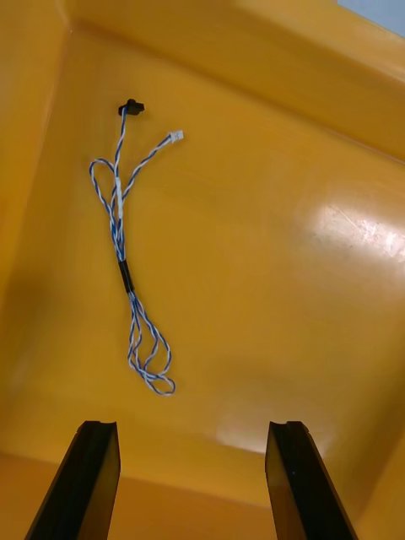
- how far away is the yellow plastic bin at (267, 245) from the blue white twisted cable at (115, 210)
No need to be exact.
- 9 centimeters
